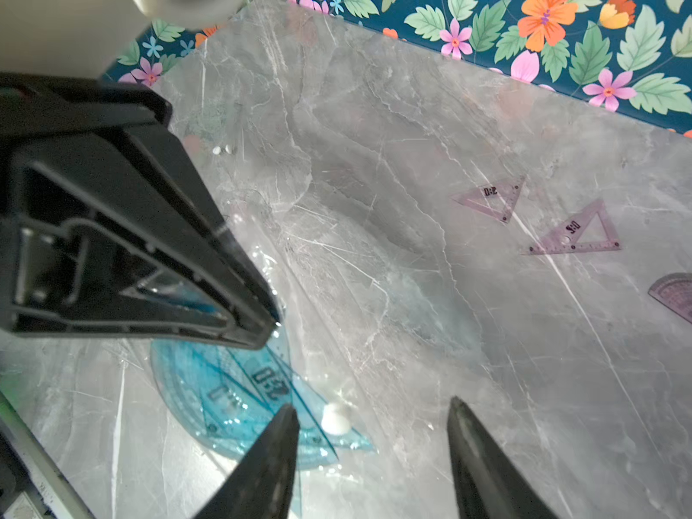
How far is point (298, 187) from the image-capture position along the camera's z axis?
1.353ft

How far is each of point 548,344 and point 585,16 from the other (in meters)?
0.39

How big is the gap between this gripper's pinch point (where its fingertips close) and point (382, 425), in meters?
0.22

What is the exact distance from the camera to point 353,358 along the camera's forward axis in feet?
1.02

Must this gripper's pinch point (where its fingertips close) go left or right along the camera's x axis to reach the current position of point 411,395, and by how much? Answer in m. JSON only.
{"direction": "right", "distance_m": 0.060}

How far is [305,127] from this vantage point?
17.94 inches

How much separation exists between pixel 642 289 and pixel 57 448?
639 millimetres

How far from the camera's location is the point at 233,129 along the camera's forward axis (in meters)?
0.47

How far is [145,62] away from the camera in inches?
22.79

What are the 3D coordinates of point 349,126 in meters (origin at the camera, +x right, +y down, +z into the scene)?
(0.007, -0.193, 0.444)

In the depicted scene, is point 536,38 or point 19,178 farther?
point 536,38

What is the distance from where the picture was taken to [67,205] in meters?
0.08

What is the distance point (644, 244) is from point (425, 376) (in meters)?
0.29

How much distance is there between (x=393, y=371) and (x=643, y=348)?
0.25 meters

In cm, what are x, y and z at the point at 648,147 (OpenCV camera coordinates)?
(40.3, -14.0, 35.7)

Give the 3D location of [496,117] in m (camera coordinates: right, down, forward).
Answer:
(0.223, -0.196, 0.411)

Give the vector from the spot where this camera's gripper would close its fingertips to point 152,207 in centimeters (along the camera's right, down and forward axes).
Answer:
(-6.5, -6.3, -0.5)

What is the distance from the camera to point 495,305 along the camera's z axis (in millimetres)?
311

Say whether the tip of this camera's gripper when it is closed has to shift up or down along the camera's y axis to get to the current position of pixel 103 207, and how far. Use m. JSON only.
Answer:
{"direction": "up", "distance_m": 0.061}

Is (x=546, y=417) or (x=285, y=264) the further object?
(x=285, y=264)

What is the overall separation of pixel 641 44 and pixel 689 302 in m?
0.30

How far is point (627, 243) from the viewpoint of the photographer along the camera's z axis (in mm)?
316

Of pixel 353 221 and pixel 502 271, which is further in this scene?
pixel 353 221

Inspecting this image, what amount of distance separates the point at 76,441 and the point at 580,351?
52.7 centimetres

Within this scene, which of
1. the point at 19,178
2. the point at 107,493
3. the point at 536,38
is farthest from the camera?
the point at 536,38

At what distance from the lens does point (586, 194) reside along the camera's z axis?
0.35 meters

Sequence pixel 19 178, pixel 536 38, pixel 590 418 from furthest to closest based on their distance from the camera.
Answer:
pixel 536 38, pixel 590 418, pixel 19 178
